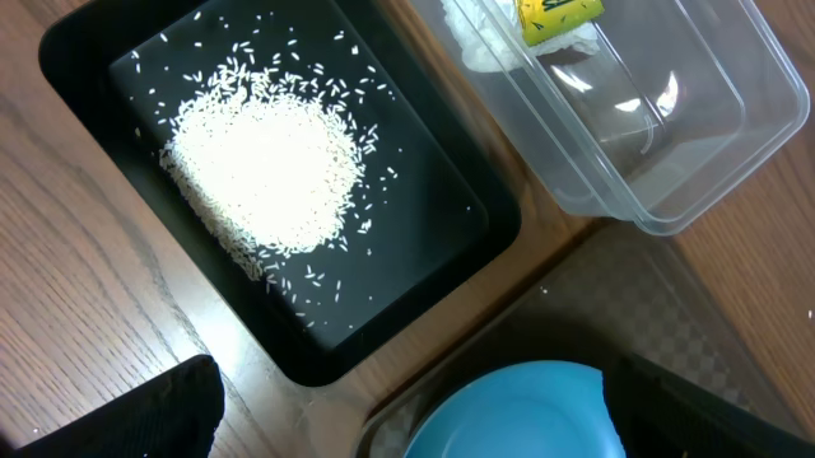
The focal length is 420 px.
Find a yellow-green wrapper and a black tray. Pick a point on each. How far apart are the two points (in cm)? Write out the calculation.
Yellow-green wrapper: pixel (541, 24), depth ≈ 27.5 cm
Black tray: pixel (448, 220), depth ≈ 30.9 cm
Difference across the image ≈ 14.4 cm
Depth difference = 30.9 - 27.5 = 3.4 cm
Distance = √(difference across the image² + depth difference²) = √(14.4² + 3.4²) = 14.8 cm
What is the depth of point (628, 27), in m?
0.303
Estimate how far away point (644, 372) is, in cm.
8.1
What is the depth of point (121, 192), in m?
0.279
